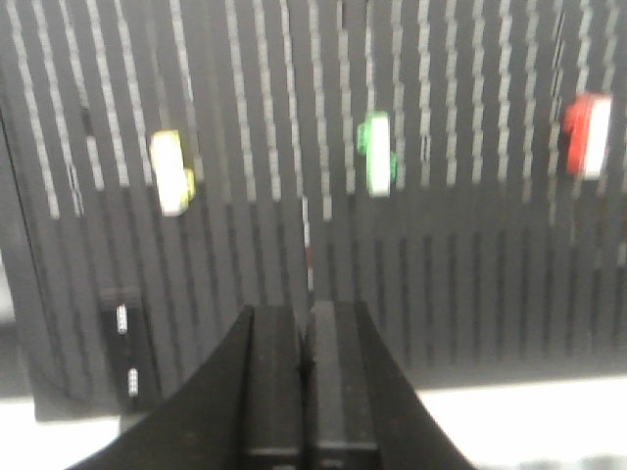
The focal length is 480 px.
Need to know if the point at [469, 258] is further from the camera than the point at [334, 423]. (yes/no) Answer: yes
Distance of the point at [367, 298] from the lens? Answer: 32.4 cm
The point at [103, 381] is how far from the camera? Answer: 33.9 cm
